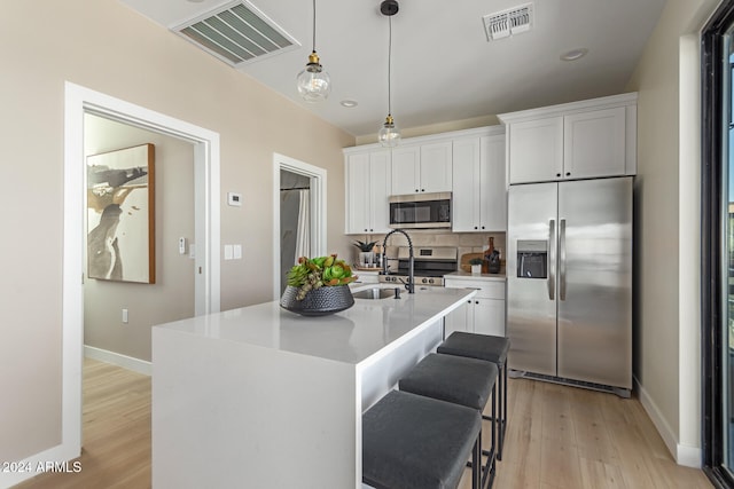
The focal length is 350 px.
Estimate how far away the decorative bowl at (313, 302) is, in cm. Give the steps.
Edges: (280, 301), (354, 300)
Real size: about 31.1 cm
Apparent size = sqrt((354 - 280)^2 + (301 - 300)^2) = 74 px
Depth = focal length * real size / apparent size = 350 * 31.1 / 74 = 147.1 cm
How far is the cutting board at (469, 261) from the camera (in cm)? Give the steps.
Edges: (459, 262), (483, 262)
Real size: about 29.2 cm
Apparent size = 483 - 459 = 24 px
Depth = focal length * real size / apparent size = 350 * 29.2 / 24 = 425.8 cm
